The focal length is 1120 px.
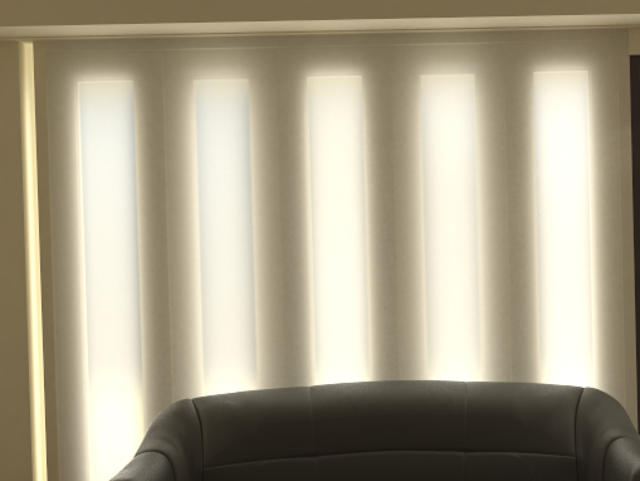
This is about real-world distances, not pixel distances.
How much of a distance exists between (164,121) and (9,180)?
80 cm

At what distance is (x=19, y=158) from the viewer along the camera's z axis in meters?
5.57

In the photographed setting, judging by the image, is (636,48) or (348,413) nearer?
(348,413)

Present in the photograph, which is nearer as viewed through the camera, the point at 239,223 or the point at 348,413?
the point at 348,413

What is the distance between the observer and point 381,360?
17.8 feet

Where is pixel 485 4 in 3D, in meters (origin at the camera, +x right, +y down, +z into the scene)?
(0.77, -1.09, 5.14)

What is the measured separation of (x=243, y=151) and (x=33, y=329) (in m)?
1.36

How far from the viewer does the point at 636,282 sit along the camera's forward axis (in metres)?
5.37

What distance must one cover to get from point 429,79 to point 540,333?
4.41ft

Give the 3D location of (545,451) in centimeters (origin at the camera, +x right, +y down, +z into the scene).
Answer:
(101, 95, 493)

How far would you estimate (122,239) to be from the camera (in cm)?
551

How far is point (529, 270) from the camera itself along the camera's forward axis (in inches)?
212

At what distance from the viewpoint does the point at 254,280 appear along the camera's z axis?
5.46 meters

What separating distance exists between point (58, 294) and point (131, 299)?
13.8 inches

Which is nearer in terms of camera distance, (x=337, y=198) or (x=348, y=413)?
(x=348, y=413)

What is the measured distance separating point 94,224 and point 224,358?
2.94 ft

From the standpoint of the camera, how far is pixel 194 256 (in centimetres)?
549

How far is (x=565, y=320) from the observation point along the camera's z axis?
211 inches

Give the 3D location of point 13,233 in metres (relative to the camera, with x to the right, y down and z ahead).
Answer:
(-1.48, -0.03, 5.57)

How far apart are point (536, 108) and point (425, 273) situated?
97cm

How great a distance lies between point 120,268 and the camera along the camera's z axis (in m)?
5.51
